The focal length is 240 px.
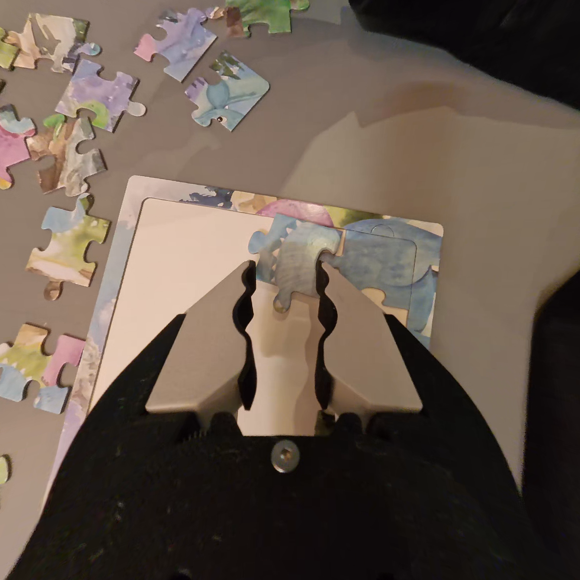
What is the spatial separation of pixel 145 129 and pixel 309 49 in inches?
5.23

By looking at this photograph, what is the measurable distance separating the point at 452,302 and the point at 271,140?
0.536 ft

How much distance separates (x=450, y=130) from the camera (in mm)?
168

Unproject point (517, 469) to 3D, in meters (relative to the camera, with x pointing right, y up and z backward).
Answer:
(0.135, -0.106, -0.144)

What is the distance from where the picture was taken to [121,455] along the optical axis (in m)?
0.054

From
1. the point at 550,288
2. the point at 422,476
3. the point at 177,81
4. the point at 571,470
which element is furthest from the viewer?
the point at 177,81

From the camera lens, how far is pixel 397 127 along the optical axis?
6.66 inches

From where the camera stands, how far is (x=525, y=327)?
0.501ft

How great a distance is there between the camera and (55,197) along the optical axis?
0.171m

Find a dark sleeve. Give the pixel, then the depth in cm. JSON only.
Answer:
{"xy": [502, 46], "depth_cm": 15.2}

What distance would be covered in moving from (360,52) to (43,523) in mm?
269

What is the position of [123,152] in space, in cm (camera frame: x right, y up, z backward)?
(-11.9, 9.8, -17.4)

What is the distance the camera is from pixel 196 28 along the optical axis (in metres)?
0.181

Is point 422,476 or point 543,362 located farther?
point 543,362

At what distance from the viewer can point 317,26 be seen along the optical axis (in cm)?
17.9

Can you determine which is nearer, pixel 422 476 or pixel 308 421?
pixel 422 476

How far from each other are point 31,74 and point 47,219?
4.55 inches

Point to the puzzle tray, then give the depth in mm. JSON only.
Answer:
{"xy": [188, 251], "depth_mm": 164}

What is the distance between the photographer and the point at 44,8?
18.7cm
